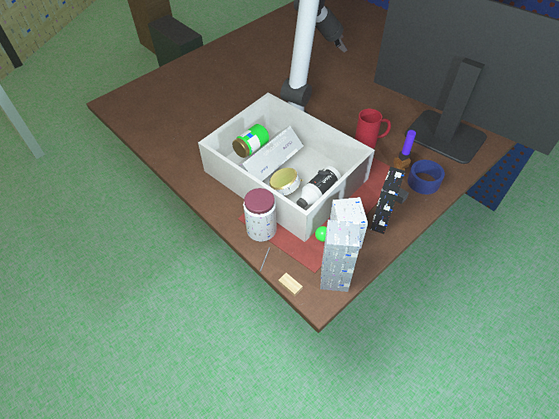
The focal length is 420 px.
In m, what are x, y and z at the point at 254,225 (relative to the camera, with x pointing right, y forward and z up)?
(-0.063, 1.074, -0.041)

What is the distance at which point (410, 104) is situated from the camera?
1480 millimetres

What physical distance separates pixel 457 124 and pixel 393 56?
284 mm

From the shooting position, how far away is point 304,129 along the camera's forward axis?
1309 millimetres

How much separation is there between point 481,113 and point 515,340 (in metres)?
0.973

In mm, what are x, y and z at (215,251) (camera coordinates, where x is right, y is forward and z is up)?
(-296, 1944, -195)

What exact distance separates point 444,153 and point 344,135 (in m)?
0.346

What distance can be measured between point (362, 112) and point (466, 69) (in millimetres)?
302

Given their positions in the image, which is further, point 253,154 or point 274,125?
point 274,125

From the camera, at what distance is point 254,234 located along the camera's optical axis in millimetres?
1106

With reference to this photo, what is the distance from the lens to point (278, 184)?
117.2 centimetres

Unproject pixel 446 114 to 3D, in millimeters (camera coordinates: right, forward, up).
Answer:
(506, 1287, 289)

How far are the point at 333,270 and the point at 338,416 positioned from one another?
0.820 meters

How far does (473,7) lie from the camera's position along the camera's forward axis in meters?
1.071

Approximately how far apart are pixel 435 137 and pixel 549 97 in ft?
1.091

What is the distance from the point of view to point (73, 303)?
179.2cm

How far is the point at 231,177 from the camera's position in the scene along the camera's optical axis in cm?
119.2

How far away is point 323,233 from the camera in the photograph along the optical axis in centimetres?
110.4

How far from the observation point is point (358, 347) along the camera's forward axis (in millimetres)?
1669
